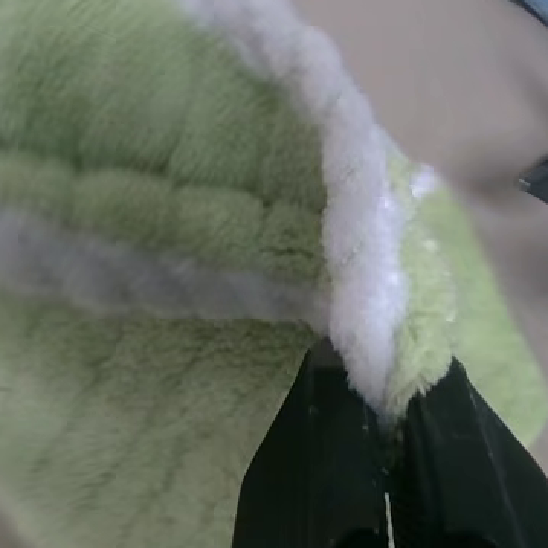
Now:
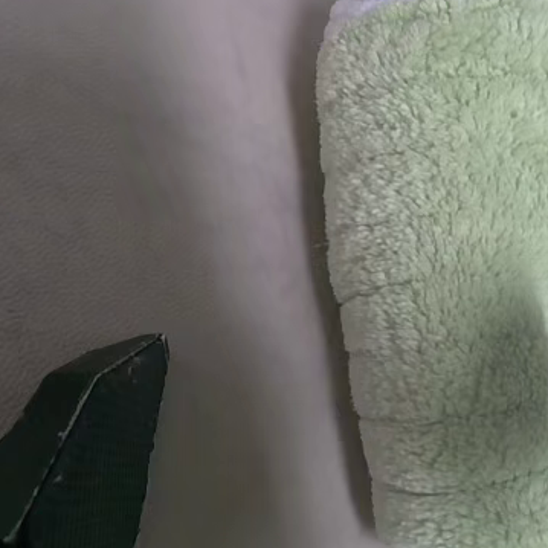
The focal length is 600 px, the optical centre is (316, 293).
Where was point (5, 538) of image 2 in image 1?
on the gripper
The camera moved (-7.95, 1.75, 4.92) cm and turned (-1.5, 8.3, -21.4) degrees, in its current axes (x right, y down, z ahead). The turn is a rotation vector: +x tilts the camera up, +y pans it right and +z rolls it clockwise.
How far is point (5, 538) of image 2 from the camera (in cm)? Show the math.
Same point in image 1: it moves with the camera, so can't triangulate
Depth by eye: about 5.5 cm
